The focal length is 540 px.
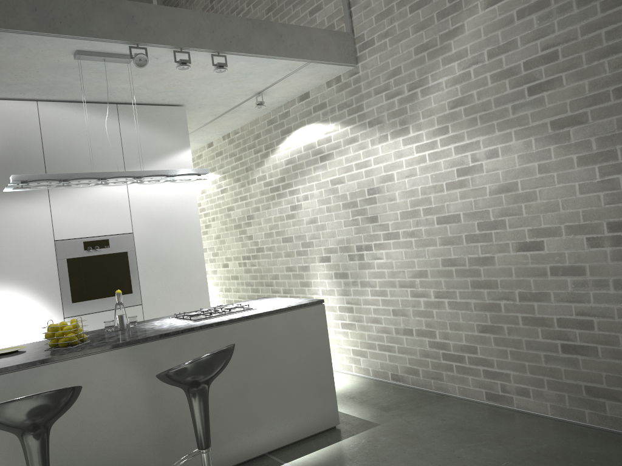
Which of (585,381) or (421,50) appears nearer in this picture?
(585,381)

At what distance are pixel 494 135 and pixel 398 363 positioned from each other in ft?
7.41

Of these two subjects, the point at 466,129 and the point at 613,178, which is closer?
the point at 613,178

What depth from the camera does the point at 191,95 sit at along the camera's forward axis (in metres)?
5.32

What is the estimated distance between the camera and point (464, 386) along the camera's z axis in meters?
4.36

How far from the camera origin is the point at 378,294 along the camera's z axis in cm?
511

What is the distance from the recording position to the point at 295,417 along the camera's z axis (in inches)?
153

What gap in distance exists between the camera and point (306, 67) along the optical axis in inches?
193

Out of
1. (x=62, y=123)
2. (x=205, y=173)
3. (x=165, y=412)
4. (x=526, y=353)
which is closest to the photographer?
(x=165, y=412)

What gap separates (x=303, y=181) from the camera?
19.5 ft

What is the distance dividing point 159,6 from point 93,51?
584mm

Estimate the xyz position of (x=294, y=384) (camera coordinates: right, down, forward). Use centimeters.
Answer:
(-12, 110, 390)

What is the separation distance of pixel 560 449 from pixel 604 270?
1129 millimetres

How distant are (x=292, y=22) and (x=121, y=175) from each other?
287cm

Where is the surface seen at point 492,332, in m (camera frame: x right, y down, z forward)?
(1.38, 0.76, 4.08)

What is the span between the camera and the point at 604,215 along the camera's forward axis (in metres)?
3.32

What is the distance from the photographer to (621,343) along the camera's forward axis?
3.31m

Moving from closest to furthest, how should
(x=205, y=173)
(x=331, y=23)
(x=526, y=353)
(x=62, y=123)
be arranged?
(x=526, y=353)
(x=205, y=173)
(x=62, y=123)
(x=331, y=23)

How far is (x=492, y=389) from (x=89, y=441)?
113 inches

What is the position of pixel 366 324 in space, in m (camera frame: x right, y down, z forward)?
(0.55, 0.90, 5.29)

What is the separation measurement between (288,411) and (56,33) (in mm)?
3020

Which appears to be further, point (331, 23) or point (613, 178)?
point (331, 23)

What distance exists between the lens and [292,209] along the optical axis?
6167mm
